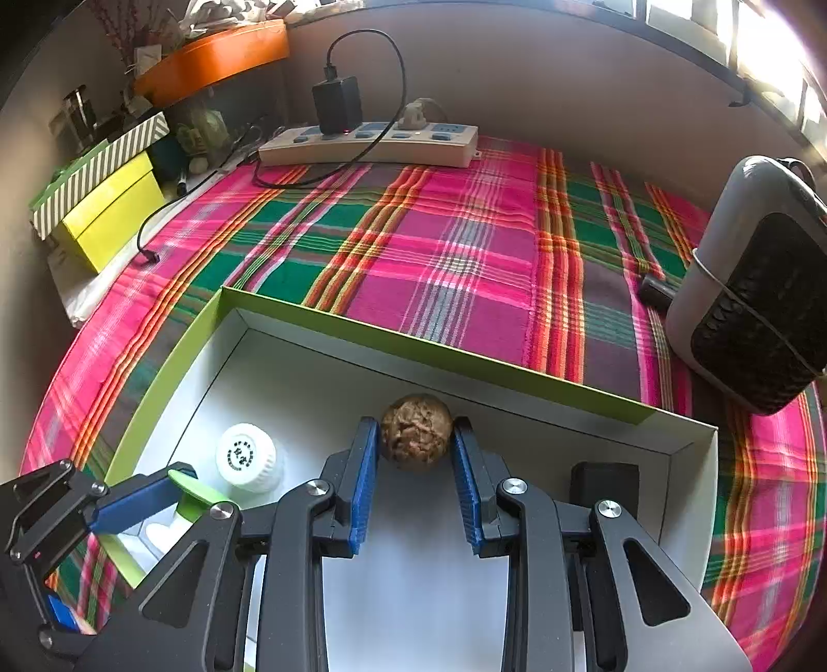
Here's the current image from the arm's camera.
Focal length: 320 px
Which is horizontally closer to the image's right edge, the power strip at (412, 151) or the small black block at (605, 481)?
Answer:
The small black block.
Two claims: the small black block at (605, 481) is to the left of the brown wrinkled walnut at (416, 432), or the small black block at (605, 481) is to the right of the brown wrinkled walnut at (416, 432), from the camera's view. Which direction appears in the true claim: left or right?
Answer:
Right.
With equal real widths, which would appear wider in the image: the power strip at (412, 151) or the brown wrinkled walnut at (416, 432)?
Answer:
The brown wrinkled walnut.
